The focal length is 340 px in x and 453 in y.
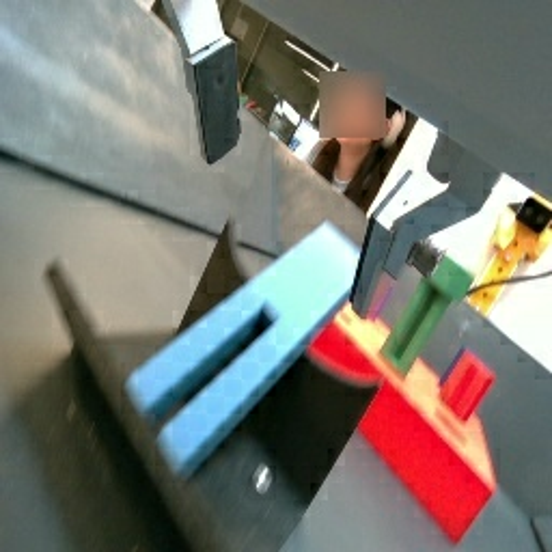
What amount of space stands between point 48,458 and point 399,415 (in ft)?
0.896

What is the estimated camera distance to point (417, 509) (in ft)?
0.915

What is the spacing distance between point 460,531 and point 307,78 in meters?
3.950

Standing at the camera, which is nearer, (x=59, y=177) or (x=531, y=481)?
(x=59, y=177)

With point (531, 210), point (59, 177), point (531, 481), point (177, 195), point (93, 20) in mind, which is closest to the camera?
point (59, 177)

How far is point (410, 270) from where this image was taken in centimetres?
58.4

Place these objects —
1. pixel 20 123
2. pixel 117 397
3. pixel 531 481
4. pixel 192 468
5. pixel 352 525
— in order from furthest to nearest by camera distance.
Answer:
pixel 531 481
pixel 20 123
pixel 352 525
pixel 192 468
pixel 117 397

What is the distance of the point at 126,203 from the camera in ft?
1.188

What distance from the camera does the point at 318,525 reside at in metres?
0.192

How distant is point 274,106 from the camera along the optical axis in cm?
389.0

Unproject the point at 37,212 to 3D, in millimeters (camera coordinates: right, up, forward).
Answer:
(-167, 34, 240)

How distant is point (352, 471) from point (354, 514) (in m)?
0.038

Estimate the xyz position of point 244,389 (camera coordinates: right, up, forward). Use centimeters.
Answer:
(-1.1, -3.9, 15.4)

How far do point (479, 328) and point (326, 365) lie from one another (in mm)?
463

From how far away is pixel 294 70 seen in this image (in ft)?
12.659

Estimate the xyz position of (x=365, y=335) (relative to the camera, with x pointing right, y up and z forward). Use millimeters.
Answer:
(107, -50, 375)

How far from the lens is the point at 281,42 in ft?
13.069

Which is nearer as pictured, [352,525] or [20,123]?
[352,525]

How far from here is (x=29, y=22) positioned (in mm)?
290

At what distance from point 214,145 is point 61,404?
0.360 ft

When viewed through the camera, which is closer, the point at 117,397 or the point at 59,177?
the point at 117,397

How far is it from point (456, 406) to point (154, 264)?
336 mm

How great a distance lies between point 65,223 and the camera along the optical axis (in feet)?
0.837
